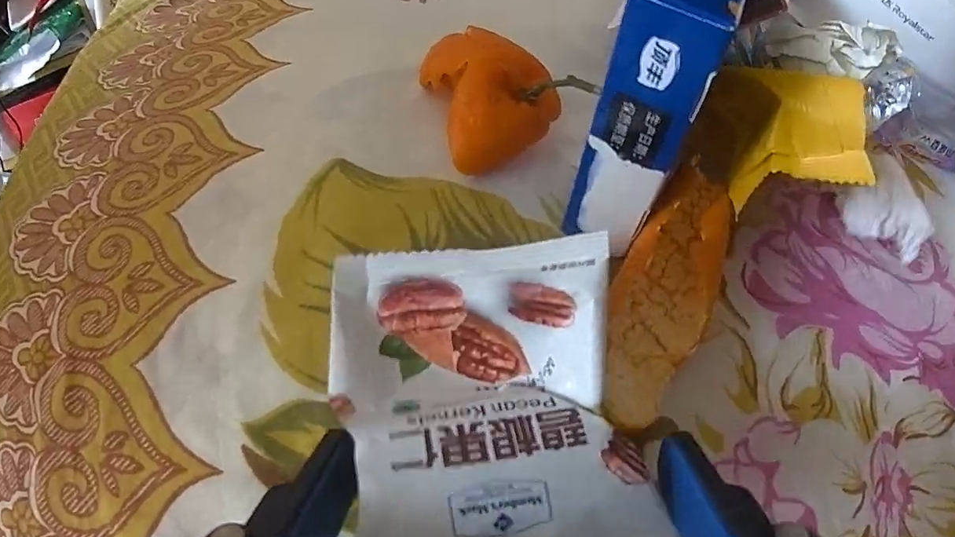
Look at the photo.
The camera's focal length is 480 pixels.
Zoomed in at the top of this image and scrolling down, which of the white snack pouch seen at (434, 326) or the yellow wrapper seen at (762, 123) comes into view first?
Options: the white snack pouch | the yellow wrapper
the yellow wrapper
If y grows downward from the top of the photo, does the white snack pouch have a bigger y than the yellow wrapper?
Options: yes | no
yes
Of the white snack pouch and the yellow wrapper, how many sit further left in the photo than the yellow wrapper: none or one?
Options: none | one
one
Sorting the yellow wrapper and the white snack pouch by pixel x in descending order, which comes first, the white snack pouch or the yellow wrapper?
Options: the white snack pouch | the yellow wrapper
the yellow wrapper
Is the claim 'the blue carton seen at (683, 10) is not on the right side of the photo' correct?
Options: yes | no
no
